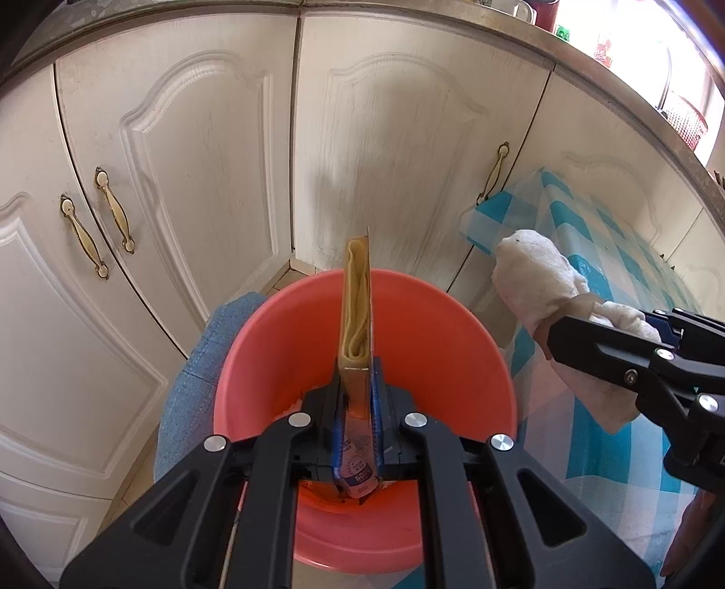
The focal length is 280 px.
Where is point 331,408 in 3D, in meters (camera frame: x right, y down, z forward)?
(-0.009, 0.036, 0.084)

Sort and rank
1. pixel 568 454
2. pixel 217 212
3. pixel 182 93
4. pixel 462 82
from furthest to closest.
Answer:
pixel 217 212
pixel 462 82
pixel 182 93
pixel 568 454

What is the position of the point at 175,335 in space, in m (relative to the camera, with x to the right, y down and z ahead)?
(-0.337, 0.072, 0.428)

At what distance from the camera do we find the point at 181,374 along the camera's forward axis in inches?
6.88

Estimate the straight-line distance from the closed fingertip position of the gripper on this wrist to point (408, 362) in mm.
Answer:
171

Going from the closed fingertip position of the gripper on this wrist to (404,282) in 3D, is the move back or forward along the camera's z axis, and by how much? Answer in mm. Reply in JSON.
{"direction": "forward", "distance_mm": 100}

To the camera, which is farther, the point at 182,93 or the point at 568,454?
the point at 182,93

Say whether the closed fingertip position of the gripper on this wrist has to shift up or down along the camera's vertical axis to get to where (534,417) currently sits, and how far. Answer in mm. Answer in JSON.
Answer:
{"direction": "down", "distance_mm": 44}

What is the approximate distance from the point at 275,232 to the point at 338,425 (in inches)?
24.06

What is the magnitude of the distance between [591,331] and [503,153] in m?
0.40

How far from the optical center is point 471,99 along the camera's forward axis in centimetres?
31.9

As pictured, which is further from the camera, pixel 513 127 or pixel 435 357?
pixel 513 127

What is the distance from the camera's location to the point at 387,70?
33.4 cm

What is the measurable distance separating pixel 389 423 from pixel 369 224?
0.54 m

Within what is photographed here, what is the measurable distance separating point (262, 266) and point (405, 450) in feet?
2.10

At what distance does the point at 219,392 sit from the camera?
14.3 cm

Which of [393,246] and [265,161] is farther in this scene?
[393,246]

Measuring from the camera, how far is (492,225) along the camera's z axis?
16.80 inches

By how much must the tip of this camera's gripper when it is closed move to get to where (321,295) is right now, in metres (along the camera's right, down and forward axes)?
(-0.030, -0.035, 0.096)

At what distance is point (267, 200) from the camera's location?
0.54 metres

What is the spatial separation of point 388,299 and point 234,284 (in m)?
0.43

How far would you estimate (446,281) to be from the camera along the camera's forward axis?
1.981ft

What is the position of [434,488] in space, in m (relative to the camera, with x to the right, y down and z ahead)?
(0.017, 0.044, 0.051)

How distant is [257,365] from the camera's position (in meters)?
0.19

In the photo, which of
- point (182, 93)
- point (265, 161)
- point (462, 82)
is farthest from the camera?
point (265, 161)

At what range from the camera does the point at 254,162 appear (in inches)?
17.43

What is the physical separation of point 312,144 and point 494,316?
21.92 inches
